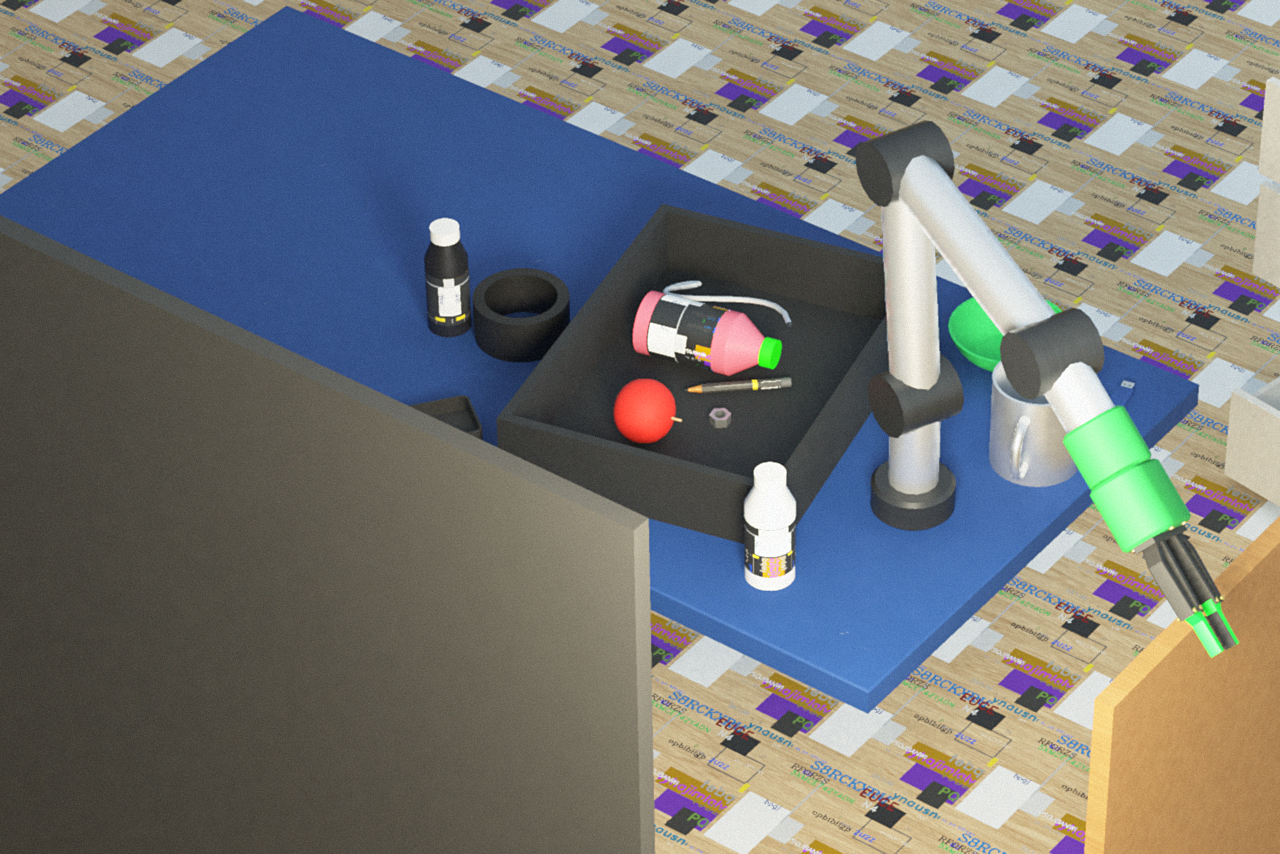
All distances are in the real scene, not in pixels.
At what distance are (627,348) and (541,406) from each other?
169 millimetres

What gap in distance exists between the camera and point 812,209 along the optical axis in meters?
6.13

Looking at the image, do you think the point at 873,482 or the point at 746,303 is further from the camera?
the point at 746,303

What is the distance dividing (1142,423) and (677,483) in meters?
0.49

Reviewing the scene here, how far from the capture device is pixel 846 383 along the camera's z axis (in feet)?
13.75

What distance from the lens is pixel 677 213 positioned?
442.8 centimetres

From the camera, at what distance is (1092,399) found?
3730 mm

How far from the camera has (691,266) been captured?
4461 millimetres

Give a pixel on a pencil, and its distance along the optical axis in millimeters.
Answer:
[742,385], 4298 millimeters

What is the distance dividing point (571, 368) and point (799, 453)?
298 mm

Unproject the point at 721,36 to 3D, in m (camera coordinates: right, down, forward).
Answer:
(0.125, -0.599, 6.499)

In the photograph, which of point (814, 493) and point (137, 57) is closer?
point (814, 493)

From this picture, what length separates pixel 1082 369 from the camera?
373.7 cm

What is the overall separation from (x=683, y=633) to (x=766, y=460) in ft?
3.94

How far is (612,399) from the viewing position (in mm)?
4296

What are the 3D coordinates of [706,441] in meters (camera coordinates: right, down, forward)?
(0.067, 0.015, 4.239)

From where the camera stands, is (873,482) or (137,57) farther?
(137,57)

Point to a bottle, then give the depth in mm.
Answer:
[447, 281], 4345 mm

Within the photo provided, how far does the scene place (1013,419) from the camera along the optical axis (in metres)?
4.14
